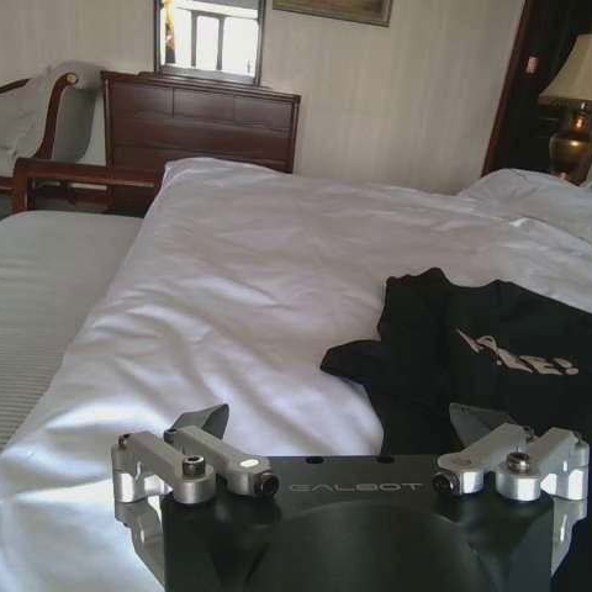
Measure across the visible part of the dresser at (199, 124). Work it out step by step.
Real size ≈ 113.2 cm
Edges: (106, 119), (296, 130)
Size in the image = √((296 - 106)² + (130 - 119)²) = 190 px
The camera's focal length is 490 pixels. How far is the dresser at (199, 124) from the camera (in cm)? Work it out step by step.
Depth = focal length × real size / size in the image = 490 × 113.2 / 190 = 291.9 cm
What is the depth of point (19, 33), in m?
3.01
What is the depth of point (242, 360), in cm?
50.0
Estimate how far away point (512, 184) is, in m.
1.71
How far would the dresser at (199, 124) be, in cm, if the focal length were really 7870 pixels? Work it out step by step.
Depth = focal length × real size / size in the image = 7870 × 113.2 / 190 = 4688.9 cm
